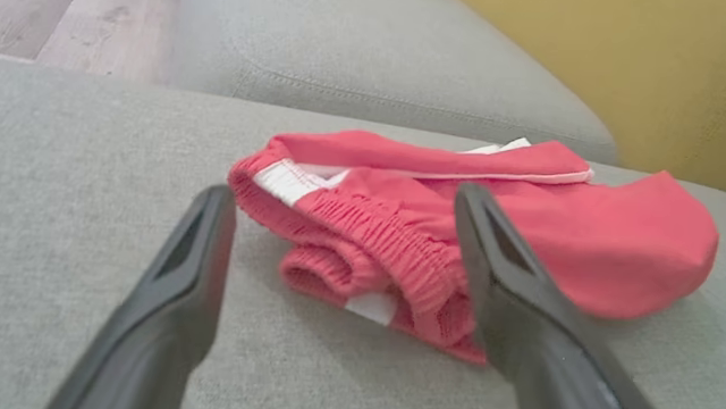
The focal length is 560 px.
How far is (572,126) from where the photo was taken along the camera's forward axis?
28.25 inches

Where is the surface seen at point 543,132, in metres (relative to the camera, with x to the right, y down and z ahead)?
(0.221, -0.089, 0.682)

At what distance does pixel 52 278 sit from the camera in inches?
7.80

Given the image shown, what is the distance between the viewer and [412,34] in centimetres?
71.8

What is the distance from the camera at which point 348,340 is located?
22.3cm

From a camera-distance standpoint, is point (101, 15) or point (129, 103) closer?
point (129, 103)

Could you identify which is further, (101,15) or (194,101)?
(101,15)

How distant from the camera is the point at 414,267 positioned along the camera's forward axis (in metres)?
0.198

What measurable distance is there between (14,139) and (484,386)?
0.241m

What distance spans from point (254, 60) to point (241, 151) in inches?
11.13

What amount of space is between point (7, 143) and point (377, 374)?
0.199m

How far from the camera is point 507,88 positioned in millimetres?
704

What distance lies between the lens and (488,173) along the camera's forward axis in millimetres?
295

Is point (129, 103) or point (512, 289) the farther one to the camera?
point (129, 103)

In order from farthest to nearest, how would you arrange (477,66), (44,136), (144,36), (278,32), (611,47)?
(144,36) > (611,47) > (477,66) > (278,32) > (44,136)

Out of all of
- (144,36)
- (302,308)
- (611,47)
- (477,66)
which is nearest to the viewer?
(302,308)

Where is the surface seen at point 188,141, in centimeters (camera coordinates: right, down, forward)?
(-9.8, -3.6, 30.8)

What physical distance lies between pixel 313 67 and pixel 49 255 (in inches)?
16.31

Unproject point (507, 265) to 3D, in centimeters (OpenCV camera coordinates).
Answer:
(2.3, 1.0, 9.1)

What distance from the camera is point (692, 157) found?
0.743 metres

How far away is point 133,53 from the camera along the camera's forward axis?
47.83 inches

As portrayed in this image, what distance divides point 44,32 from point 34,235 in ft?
3.901

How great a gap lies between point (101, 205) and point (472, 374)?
0.172m
